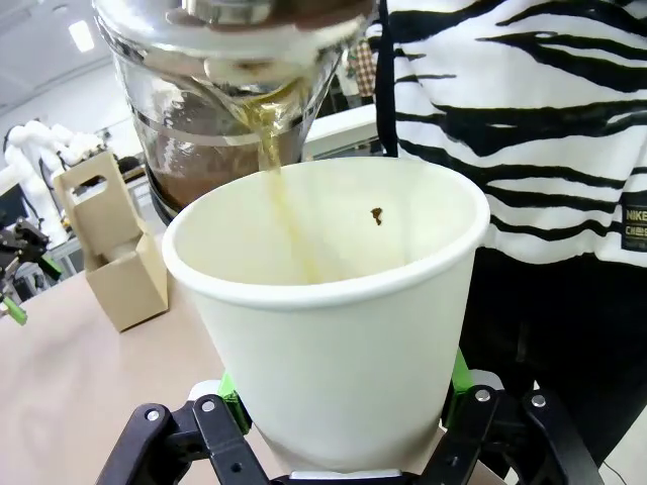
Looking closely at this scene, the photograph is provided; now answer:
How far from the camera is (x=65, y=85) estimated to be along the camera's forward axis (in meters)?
4.242

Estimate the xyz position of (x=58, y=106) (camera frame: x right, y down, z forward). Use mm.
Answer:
(-4090, -2216, 4286)

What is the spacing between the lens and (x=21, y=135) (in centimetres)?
140.9

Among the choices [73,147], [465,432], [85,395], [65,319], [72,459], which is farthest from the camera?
[73,147]

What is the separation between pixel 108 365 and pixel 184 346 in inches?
4.31

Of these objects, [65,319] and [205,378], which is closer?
[205,378]

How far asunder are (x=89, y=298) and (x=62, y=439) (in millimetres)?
352

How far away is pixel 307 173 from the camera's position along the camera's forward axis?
0.135 meters

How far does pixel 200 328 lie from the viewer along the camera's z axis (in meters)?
0.405

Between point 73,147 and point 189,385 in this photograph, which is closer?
point 189,385

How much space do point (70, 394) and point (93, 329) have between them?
0.477 feet

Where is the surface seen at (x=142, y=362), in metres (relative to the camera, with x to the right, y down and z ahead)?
(-0.206, 0.127, 0.369)

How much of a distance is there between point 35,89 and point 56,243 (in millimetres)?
4328

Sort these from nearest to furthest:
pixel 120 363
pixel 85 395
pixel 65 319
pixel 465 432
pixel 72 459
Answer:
pixel 465 432 < pixel 72 459 < pixel 85 395 < pixel 120 363 < pixel 65 319

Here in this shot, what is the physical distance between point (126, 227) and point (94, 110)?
5.623m

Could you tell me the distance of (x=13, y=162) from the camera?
1.435 m

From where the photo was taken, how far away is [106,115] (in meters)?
4.697

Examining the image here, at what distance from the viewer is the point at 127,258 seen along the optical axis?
41.5cm

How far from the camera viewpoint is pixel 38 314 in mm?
565

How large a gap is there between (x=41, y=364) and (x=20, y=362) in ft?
0.245

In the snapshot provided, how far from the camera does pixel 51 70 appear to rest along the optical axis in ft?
11.546

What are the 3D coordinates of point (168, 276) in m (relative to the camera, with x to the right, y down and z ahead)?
(-0.253, 0.042, 0.562)

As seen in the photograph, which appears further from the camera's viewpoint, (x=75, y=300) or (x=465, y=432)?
(x=75, y=300)
